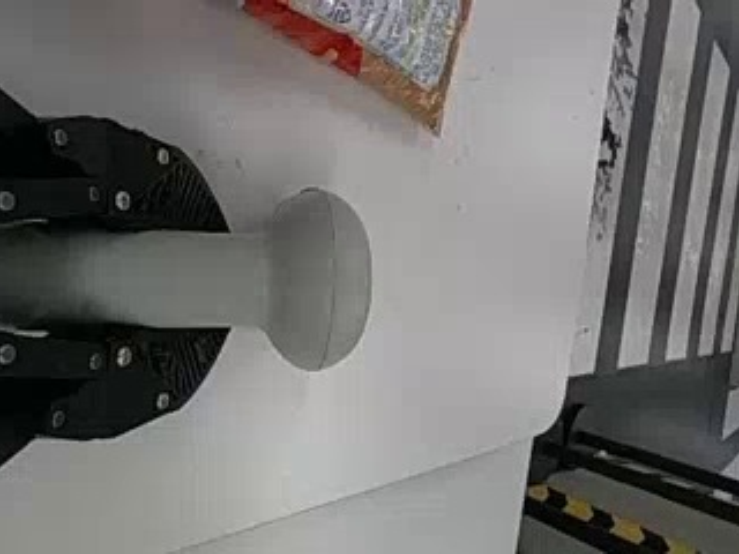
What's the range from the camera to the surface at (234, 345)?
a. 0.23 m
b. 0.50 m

a

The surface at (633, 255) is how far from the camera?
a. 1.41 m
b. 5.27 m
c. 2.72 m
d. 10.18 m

c

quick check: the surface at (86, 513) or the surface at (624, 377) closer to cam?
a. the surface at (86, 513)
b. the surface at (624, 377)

a

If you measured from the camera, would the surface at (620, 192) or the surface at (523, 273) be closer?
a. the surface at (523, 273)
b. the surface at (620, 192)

a

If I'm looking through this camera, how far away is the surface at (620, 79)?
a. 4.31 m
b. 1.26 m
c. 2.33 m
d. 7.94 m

c

